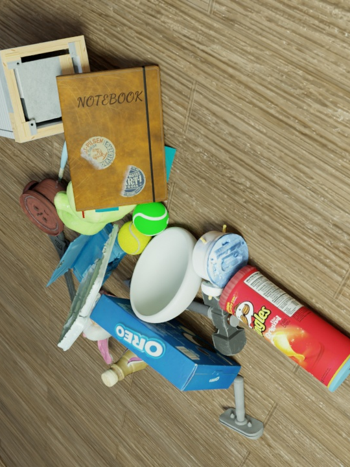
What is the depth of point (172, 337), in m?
1.08
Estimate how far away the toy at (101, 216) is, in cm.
111.7
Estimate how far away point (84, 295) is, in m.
1.10
